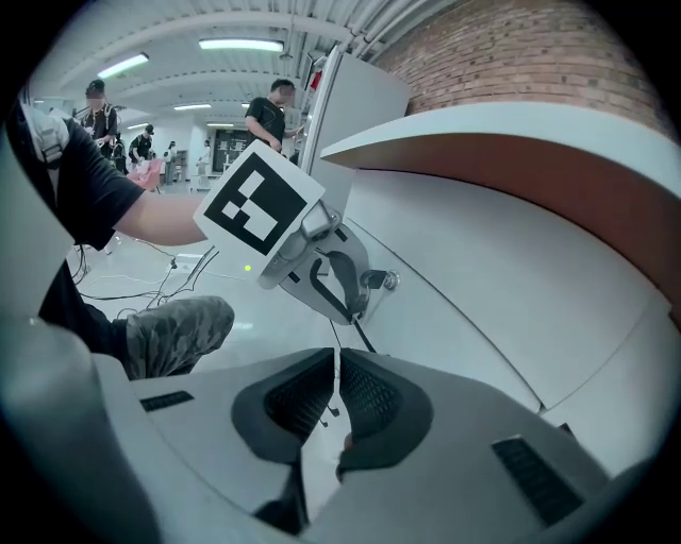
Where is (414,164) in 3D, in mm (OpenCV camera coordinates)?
(58, -80, 104)

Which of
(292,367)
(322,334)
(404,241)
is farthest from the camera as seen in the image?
(322,334)

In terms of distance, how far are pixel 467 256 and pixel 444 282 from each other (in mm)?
26

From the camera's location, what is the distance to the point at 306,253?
157mm

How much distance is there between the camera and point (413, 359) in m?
0.13

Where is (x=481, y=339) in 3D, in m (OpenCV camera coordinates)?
(0.092, 0.046, 0.079)

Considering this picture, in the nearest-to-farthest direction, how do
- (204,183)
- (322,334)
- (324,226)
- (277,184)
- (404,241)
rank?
(277,184), (324,226), (404,241), (322,334), (204,183)

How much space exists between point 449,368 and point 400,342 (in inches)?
2.13

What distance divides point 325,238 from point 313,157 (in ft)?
3.02

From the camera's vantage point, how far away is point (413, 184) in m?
0.14

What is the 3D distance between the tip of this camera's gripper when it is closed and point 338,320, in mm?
82

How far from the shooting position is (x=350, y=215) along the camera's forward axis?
0.26m

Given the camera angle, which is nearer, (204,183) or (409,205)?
(409,205)

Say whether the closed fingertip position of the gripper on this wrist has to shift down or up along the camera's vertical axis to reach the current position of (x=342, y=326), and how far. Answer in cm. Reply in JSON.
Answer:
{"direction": "down", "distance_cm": 4.6}

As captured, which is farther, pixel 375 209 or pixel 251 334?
pixel 251 334

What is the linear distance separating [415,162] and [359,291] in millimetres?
141

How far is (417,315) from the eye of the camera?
13.0cm

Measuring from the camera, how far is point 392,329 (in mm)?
157

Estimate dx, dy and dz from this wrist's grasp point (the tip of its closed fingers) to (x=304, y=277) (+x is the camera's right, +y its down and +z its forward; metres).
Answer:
(-0.028, -0.043, 0.058)

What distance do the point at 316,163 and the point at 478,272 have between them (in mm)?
1017

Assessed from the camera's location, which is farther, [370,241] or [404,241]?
[370,241]

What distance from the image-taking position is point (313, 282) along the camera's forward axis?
172 mm

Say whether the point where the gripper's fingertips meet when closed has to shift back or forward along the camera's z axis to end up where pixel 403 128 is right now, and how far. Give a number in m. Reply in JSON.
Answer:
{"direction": "back", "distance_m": 0.041}

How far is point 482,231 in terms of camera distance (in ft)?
0.27

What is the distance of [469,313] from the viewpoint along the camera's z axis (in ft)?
0.29

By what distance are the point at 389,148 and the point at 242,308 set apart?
976 mm

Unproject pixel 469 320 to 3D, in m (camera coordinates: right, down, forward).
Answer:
(0.089, 0.035, 0.089)
